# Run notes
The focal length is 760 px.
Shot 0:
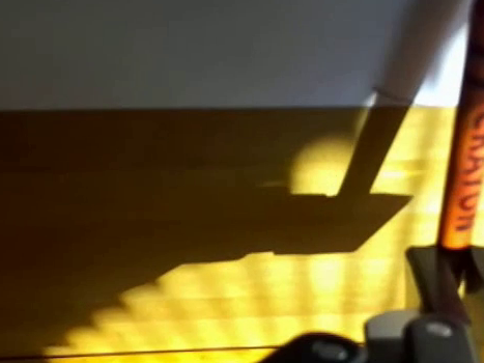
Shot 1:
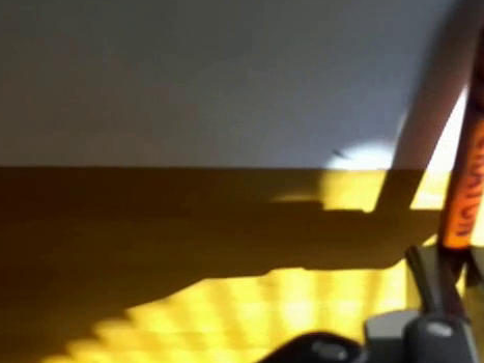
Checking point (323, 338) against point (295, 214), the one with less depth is point (323, 338).
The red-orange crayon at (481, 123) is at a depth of 12.7 cm.
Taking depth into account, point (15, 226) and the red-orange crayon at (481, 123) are 11.5 cm apart.
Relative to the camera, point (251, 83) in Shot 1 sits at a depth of 13.4 cm.
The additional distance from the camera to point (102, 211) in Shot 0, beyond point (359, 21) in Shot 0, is 6.9 cm.
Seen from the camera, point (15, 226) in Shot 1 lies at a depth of 18.9 cm.
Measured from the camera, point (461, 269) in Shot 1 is 15.7 cm away.
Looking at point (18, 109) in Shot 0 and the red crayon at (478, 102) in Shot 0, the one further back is point (18, 109) in Shot 0.
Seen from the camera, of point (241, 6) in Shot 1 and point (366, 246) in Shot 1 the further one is point (366, 246) in Shot 1.
